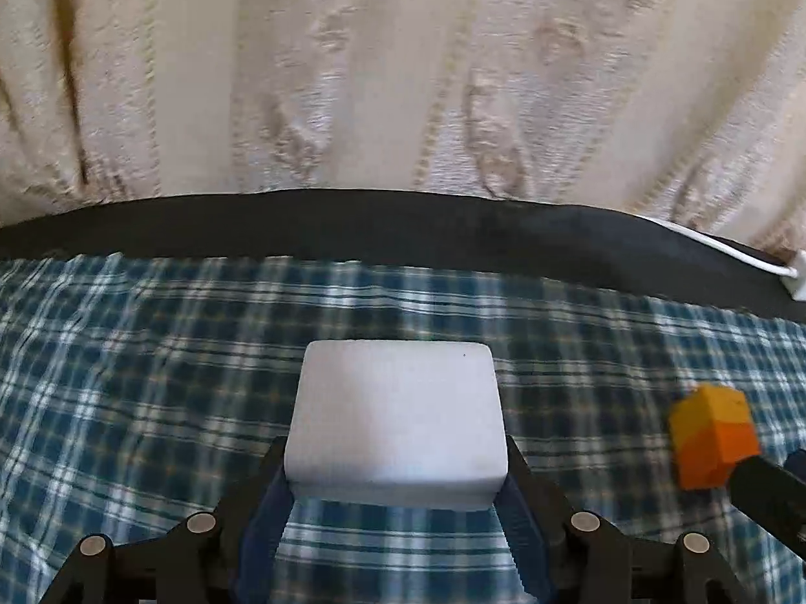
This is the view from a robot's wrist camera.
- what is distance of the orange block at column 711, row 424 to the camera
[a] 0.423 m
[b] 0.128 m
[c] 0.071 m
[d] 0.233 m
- b
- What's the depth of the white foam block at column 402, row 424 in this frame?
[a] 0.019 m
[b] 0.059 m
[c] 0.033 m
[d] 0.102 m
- d
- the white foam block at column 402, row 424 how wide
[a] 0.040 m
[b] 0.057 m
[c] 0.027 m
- b
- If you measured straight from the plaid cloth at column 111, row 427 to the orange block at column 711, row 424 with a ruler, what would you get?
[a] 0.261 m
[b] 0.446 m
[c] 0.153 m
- a
